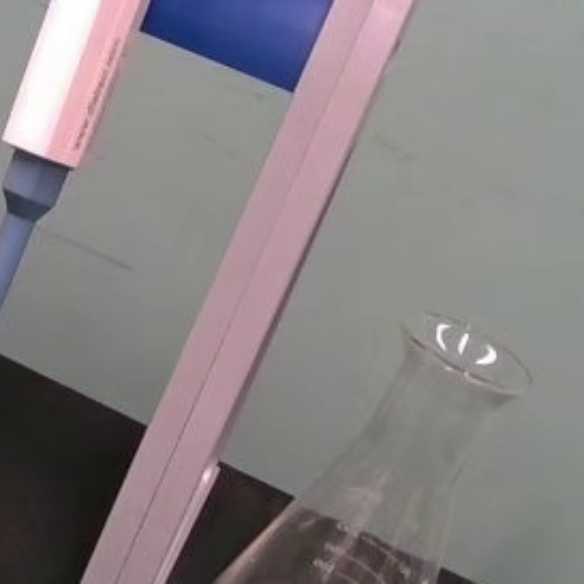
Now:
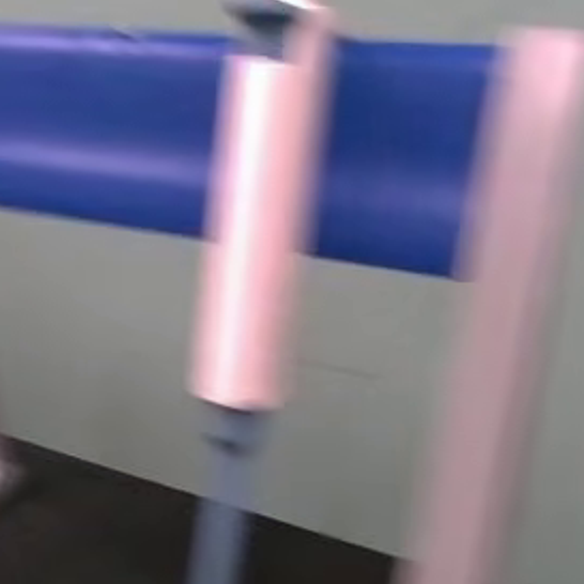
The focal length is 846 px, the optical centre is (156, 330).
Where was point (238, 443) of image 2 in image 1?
[35, 204]
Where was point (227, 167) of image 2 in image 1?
out of view
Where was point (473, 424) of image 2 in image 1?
[270, 236]
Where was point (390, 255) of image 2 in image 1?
[229, 54]
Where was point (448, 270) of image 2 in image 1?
[281, 83]
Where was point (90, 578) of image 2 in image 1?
out of view
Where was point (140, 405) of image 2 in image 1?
out of view
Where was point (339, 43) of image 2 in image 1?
out of view
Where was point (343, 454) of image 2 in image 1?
[82, 340]
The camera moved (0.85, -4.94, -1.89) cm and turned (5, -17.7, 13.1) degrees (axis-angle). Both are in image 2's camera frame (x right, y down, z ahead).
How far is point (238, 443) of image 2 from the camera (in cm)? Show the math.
Match in image 1: (35, 204)
Lens distortion: small
With the camera's turn undone = (35, 204) rotated by (-5, 17.7, -13.1) degrees = (279, 279)
Parallax in y = 279 − 443 = -164 px
Pixels from centre = 279 − 330 = -51 px
Depth = (focal length × move down − pixels from centre × move ahead) / parallax = (846 × (-4.94) − (-51) × (-1.89)) / (-164) = (-4179.24 − 96.39) / (-164) = -4275.63 / (-164) = 26.1 cm
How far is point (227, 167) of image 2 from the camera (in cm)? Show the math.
Match in image 1: out of view, so can't triangulate
Depth by eye ≈ 24.5 cm
